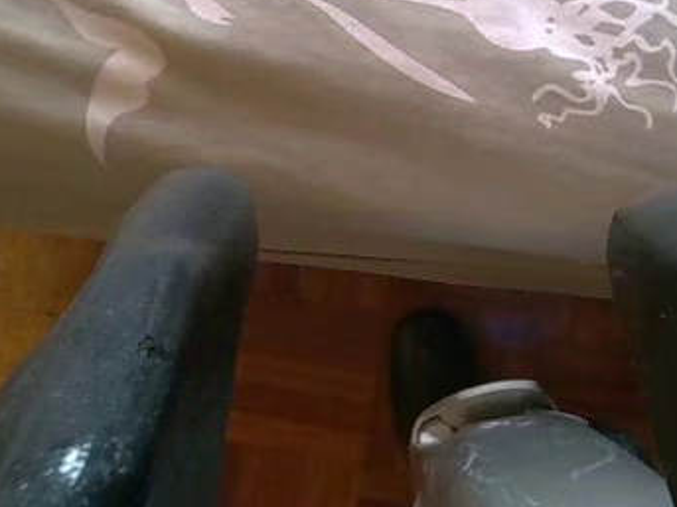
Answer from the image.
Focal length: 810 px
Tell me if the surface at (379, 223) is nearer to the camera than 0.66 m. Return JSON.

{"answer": true}

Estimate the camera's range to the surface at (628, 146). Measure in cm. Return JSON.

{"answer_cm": 23.7}

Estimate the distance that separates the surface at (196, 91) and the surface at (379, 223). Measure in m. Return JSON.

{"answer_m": 0.078}

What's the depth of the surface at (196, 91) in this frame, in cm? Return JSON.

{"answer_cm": 25.9}

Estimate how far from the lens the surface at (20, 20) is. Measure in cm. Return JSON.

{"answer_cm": 26.0}

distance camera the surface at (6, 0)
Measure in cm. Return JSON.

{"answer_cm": 25.8}

